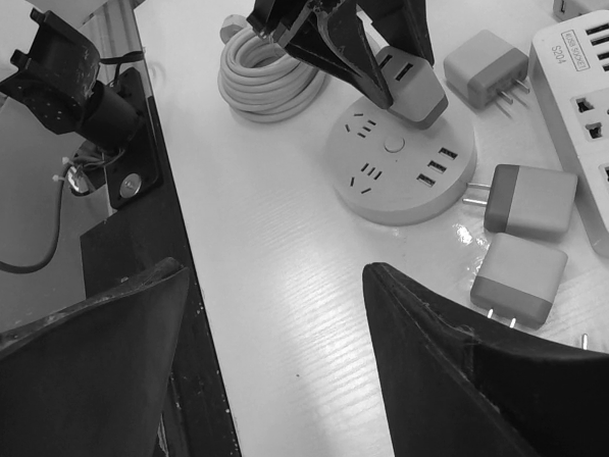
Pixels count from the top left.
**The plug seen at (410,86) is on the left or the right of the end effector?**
right

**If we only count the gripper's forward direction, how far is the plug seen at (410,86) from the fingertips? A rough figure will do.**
13 centimetres

